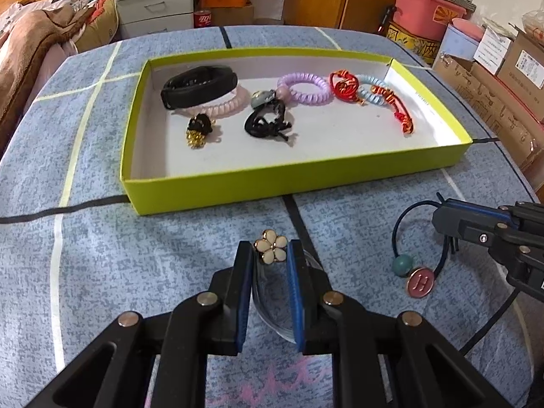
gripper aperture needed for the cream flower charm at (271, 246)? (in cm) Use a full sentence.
The real width of the cream flower charm at (271, 246) is roughly 1.4 centimeters.
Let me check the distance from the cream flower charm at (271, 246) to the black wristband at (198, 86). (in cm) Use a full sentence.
Taking depth into account, the cream flower charm at (271, 246) and the black wristband at (198, 86) are 13.7 centimeters apart.
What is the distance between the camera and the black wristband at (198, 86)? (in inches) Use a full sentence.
The black wristband at (198, 86) sits 7.4 inches from the camera.
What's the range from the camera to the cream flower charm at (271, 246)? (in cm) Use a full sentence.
The distance from the camera to the cream flower charm at (271, 246) is 11.9 centimeters.
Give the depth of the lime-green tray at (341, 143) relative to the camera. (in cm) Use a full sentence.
From where the picture was taken, the lime-green tray at (341, 143) is about 19.9 centimeters away.
